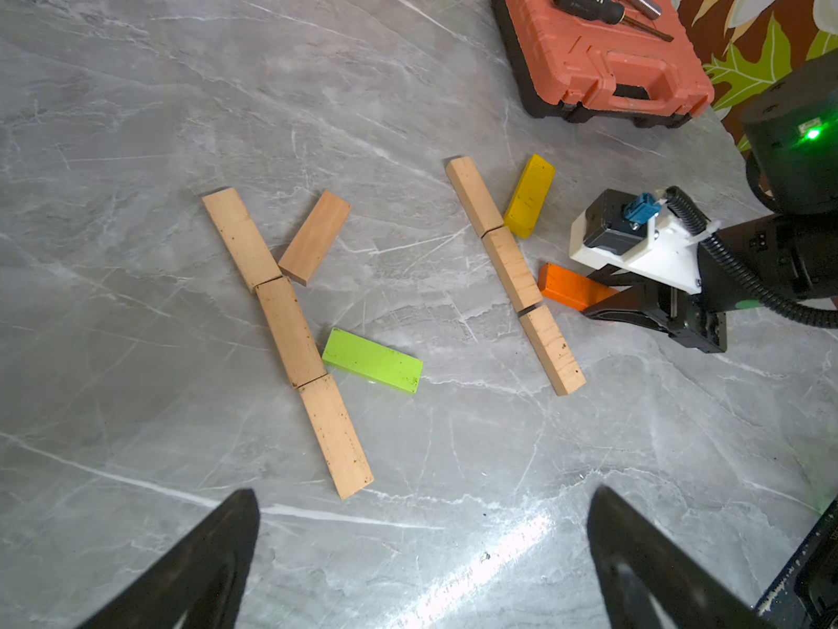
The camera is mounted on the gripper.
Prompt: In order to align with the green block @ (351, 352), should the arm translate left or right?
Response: Left.

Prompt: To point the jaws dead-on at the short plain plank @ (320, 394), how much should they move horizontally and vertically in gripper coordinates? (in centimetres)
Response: 7.0 cm left, 7.2 cm down.

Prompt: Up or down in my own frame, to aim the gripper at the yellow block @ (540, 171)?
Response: Up.

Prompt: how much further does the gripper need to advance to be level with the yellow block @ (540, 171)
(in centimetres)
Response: Roughly 33.8 cm.

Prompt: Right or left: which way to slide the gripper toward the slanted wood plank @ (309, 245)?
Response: Left.

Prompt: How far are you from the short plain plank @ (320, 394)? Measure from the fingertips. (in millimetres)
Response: Roughly 167 mm.

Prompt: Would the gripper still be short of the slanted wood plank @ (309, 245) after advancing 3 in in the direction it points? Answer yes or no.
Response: Yes.

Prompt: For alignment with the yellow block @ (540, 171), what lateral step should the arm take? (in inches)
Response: 5.0 in right.

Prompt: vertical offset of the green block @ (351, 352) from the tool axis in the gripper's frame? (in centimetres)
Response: 5.7 cm down.

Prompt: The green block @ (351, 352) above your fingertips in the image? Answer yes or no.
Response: Yes.

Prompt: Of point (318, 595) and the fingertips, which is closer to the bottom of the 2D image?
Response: Point (318, 595).

